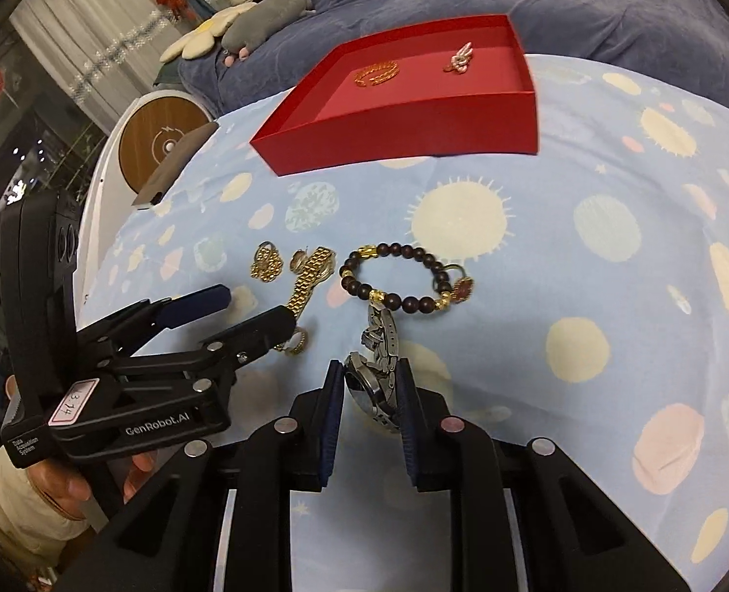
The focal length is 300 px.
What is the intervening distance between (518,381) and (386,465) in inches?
2.93

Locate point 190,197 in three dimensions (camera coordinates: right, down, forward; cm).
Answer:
(-24.5, -13.6, 35.7)

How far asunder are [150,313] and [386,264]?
0.16 meters

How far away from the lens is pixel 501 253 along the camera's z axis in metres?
0.15

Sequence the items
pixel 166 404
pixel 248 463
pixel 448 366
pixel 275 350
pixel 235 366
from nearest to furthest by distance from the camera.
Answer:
1. pixel 248 463
2. pixel 166 404
3. pixel 235 366
4. pixel 448 366
5. pixel 275 350

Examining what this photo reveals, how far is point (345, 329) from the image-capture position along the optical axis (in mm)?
172

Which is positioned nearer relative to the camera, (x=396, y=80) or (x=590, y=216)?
(x=590, y=216)

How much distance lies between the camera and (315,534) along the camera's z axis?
0.12 metres

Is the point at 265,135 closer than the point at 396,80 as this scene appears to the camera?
Yes

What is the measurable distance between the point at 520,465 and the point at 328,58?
444mm

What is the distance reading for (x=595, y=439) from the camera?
9.4 centimetres

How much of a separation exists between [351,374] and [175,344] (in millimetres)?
197

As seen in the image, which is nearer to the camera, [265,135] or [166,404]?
[166,404]

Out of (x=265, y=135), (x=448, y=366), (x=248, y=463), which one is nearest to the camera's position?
(x=248, y=463)

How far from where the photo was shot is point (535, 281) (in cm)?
13.9

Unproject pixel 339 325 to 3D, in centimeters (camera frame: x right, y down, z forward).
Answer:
(-1.5, 1.7, 17.4)

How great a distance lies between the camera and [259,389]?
0.18m

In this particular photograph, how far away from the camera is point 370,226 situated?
199 mm

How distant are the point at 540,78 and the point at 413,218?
21.9 centimetres

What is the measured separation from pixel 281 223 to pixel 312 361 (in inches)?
4.94

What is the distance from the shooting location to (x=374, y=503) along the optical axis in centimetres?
12.2

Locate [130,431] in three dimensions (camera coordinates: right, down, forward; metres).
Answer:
(-0.081, 0.047, 0.073)

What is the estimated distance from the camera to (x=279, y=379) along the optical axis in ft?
0.57
